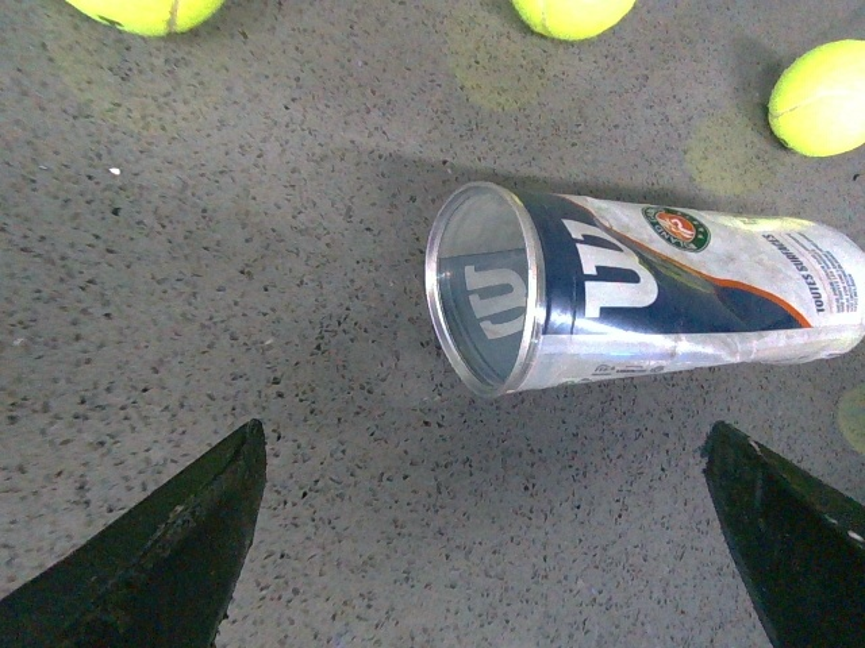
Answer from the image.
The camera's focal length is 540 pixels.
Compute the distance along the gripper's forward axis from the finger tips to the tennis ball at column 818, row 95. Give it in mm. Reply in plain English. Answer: Counting only the direction the gripper points, the tennis ball at column 818, row 95 is ahead of the jaw tips by 273 mm.
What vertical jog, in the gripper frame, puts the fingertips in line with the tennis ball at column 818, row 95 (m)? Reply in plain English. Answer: The TCP, moving up or down in the gripper's frame to center on the tennis ball at column 818, row 95, needs to go 0.032 m up.
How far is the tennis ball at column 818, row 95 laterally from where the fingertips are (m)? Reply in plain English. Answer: Seen from the wrist camera, the tennis ball at column 818, row 95 is offset from the fingertips by 0.225 m right.
